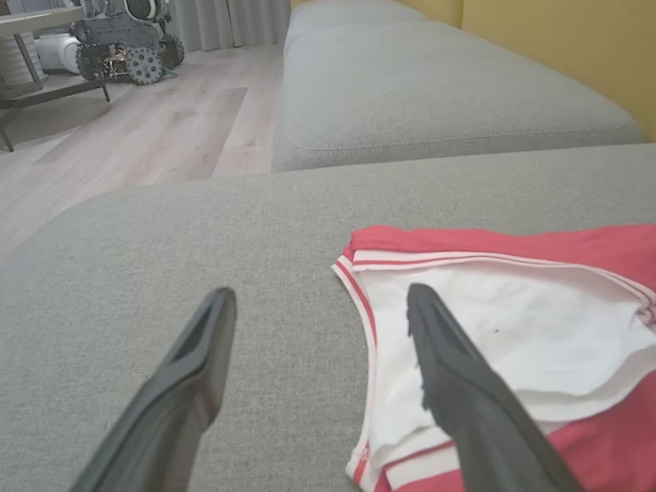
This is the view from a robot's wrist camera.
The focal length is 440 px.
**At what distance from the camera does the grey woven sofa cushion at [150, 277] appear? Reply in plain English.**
From where the picture was taken, the grey woven sofa cushion at [150, 277] is about 12.4 inches away.

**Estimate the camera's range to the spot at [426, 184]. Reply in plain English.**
The distance between the lens and the spot at [426, 184] is 16.0 inches.

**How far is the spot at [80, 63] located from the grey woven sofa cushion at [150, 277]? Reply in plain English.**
In the real scene, the spot at [80, 63] and the grey woven sofa cushion at [150, 277] are separated by 115.7 inches, point to point.

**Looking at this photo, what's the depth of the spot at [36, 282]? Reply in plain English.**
The range from the camera to the spot at [36, 282] is 13.1 inches.

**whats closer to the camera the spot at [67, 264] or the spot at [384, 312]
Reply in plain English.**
For the spot at [67, 264] versus the spot at [384, 312], closer to the camera is the spot at [384, 312].

